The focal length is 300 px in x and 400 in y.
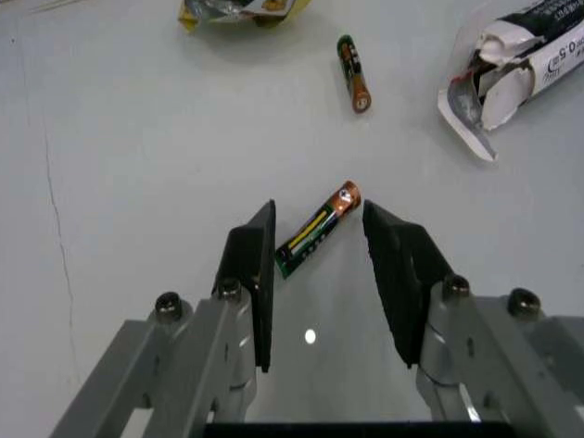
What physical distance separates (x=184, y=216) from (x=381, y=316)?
0.306 ft

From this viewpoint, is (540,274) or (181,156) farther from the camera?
(181,156)

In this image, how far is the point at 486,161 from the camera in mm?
134

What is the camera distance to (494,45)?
0.130 metres

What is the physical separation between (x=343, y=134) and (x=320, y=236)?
49mm

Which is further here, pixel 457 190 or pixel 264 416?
pixel 457 190

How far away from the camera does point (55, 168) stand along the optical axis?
0.165m

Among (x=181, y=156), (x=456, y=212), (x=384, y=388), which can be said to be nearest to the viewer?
(x=384, y=388)

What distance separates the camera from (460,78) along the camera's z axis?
0.458 feet

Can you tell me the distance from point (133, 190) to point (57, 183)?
4.8 cm

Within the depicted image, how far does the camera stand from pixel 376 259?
116 millimetres

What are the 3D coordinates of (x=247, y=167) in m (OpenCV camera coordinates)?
(-0.022, -0.019, 0.149)

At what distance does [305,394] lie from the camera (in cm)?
10.3

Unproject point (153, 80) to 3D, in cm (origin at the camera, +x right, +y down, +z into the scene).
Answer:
(-8.8, -6.6, 18.9)

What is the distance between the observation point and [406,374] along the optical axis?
0.334ft

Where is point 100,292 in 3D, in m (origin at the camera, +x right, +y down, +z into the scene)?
(-0.083, 0.024, 0.128)

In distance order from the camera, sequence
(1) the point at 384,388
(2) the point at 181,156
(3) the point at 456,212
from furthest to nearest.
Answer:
(2) the point at 181,156 → (3) the point at 456,212 → (1) the point at 384,388

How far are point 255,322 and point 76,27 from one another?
0.816 ft

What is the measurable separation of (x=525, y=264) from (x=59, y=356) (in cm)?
18.3

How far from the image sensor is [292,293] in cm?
11.9

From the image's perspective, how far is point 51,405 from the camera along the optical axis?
110 millimetres

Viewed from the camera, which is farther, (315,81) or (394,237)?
(315,81)

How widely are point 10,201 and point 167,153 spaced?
0.284 feet
